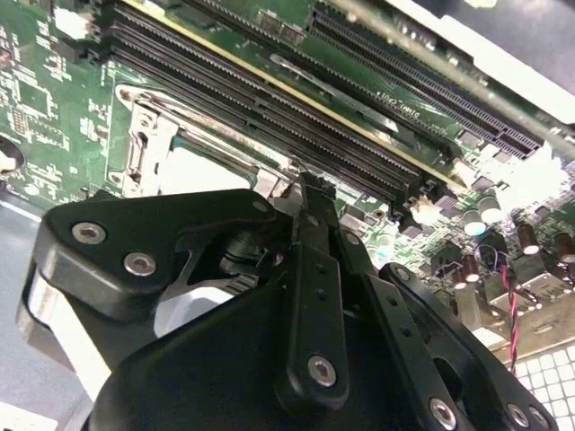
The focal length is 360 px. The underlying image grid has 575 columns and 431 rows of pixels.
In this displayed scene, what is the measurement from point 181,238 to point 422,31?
0.320 ft

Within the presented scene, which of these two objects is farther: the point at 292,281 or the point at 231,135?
the point at 231,135

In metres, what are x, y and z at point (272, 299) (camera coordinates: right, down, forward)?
(-0.003, 0.020, 0.083)

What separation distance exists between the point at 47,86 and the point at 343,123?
0.449 ft

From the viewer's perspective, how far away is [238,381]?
6.1 cm

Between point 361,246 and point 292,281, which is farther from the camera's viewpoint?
point 361,246

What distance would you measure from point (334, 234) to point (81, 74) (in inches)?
5.10

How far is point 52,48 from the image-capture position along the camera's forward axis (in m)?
0.148

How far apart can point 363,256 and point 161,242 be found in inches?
2.61

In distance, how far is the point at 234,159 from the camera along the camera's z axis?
16.0cm

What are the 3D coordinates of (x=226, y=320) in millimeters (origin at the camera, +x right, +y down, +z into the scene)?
(-12, 21, 72)

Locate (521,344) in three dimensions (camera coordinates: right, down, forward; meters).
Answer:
(0.109, 0.060, 0.163)

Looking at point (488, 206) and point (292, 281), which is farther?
point (488, 206)

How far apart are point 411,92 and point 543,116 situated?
0.046 m

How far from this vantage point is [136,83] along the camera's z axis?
0.494 feet

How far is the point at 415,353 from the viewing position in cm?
7.7

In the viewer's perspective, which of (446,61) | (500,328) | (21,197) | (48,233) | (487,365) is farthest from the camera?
(21,197)

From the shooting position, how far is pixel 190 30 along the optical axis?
4.97 inches

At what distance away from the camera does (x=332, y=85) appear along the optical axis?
13.0cm

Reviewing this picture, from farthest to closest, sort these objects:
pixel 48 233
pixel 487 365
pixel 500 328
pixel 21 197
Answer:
pixel 21 197, pixel 500 328, pixel 487 365, pixel 48 233

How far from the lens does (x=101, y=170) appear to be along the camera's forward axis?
19.2cm

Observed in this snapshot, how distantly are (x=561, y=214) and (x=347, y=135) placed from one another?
0.096m

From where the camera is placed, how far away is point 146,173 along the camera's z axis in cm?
17.7
